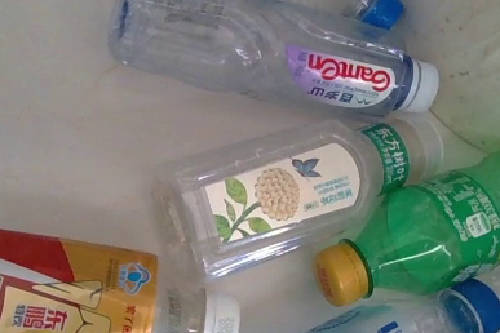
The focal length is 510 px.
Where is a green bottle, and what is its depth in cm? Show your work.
Location: (439, 231)
Endpoints: (429, 180), (466, 278)
Apparent size = √((466 - 429)² + (278 - 180)²) = 105 px
Real size ≈ 5.4 cm
Distance = focal length × real size / apparent size = 510 × 5.4 / 105 = 26.2 cm
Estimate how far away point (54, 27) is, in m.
0.277
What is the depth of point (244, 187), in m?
0.224
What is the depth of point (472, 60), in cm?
27.9
